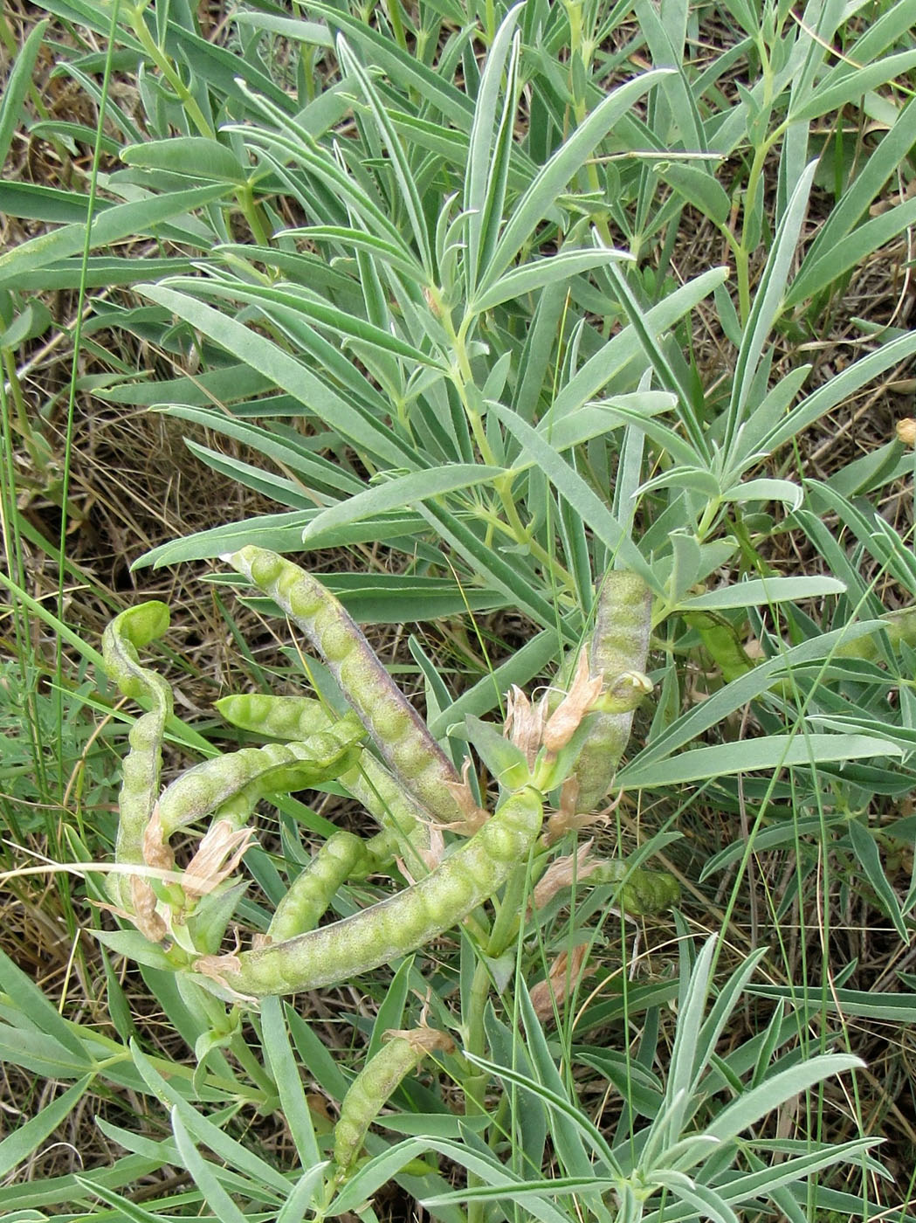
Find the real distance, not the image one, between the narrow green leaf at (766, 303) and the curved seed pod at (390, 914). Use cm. 12.6 cm
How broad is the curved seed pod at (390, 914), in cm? 1.0 cm
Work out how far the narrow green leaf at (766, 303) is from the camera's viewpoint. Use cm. 32.1 cm
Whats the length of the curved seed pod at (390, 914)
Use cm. 6.0 cm
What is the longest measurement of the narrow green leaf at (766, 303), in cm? 5.4 cm
